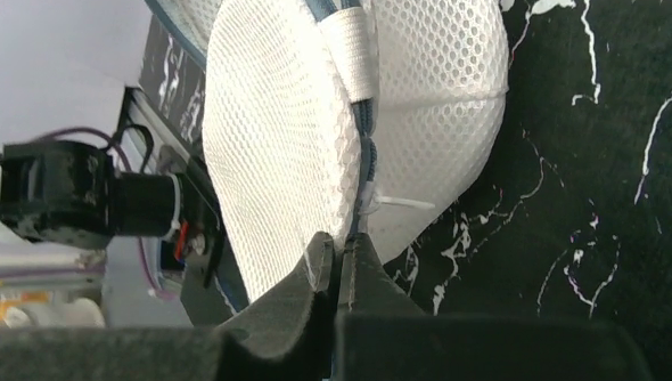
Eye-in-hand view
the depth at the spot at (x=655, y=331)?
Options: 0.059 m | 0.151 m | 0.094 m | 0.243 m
0.151 m
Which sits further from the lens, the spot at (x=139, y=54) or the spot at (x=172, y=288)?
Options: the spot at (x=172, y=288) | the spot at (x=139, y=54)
the spot at (x=139, y=54)
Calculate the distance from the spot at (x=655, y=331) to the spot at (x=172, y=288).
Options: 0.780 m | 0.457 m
0.457 m
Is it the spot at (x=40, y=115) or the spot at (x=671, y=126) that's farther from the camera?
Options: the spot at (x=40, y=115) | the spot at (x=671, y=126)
the spot at (x=40, y=115)
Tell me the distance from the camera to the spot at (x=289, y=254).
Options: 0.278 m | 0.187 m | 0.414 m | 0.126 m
0.187 m
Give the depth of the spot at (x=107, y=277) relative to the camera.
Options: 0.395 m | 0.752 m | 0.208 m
0.752 m
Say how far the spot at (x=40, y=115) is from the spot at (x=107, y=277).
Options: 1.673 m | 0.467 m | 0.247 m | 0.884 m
0.247 m
